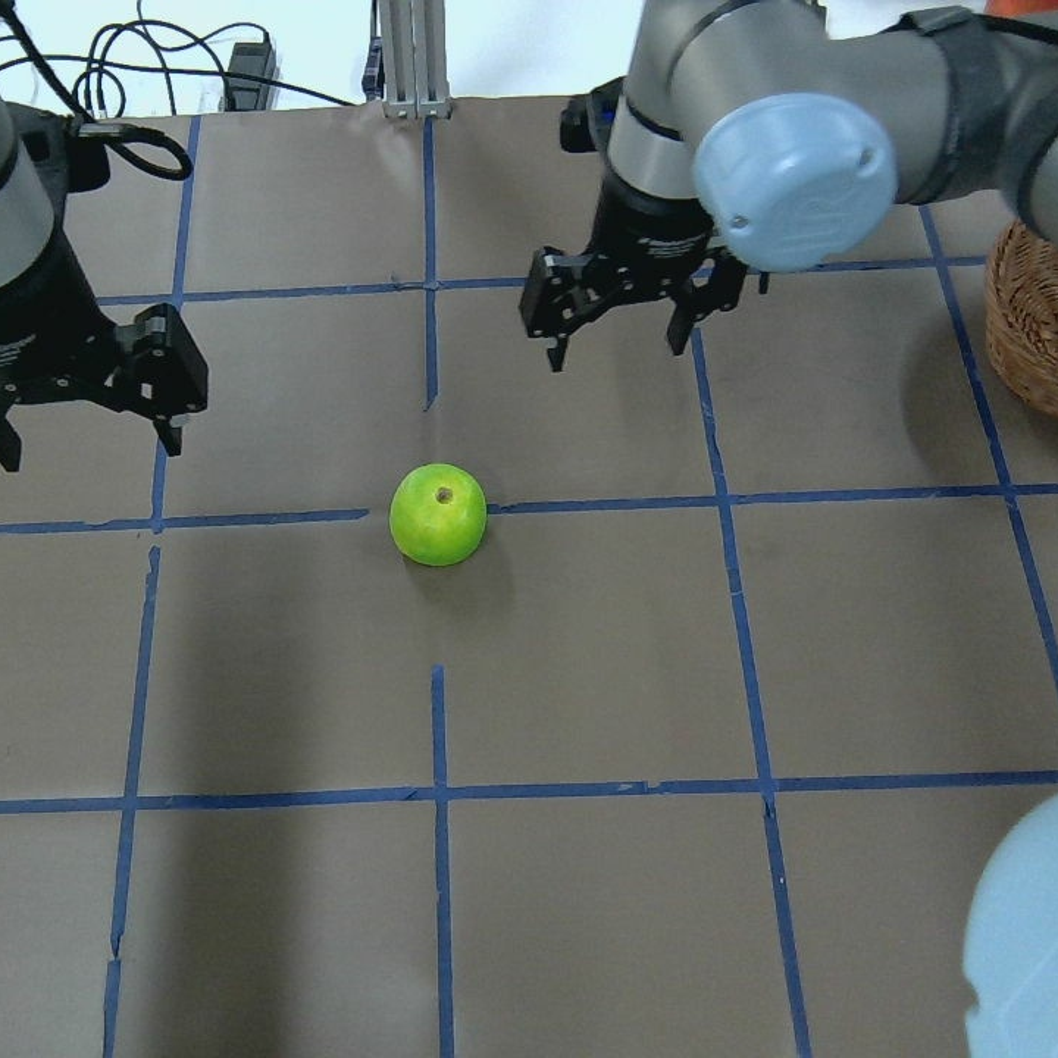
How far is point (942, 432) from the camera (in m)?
0.890
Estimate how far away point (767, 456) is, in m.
0.892
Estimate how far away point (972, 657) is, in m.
0.805
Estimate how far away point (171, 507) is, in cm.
90.2
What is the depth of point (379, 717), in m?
0.810
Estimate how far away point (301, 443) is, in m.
0.917
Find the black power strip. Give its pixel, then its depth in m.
(249, 58), 1.206 m
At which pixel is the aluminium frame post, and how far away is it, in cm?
(413, 46), 98.7 cm
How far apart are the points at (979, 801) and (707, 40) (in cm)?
59.4
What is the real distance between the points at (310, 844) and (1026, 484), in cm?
66.2
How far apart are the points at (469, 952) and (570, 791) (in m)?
0.138
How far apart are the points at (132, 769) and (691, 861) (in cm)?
43.2
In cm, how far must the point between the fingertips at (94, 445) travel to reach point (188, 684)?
29.9
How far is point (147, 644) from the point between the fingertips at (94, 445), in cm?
30.0
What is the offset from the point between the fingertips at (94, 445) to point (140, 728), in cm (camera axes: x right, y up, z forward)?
-3.7, -20.7, 23.7
